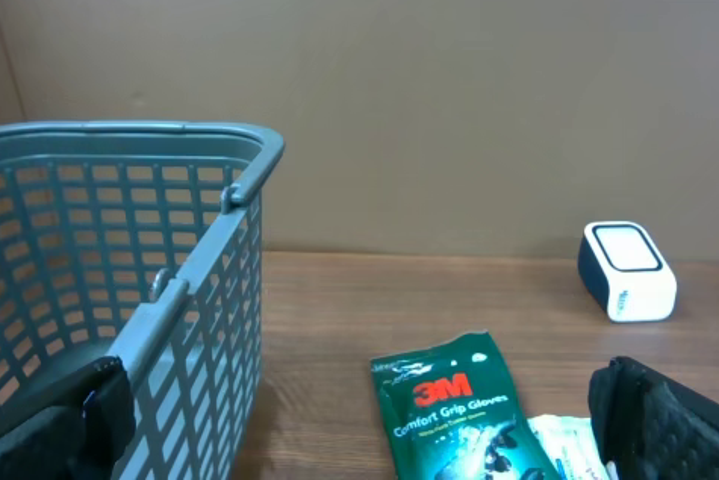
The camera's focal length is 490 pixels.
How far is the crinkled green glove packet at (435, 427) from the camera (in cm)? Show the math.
Real size ≈ 12.6 cm
Edge pixels: (389, 440), (519, 404)
Size in pixels = √((519 − 389)² + (440 − 404)²) = 135 px
Depth = focal length × real size ÷ size in pixels = 490 × 12.6 ÷ 135 = 45.7 cm
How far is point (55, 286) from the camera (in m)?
0.520
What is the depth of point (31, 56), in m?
0.700
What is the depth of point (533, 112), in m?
0.681
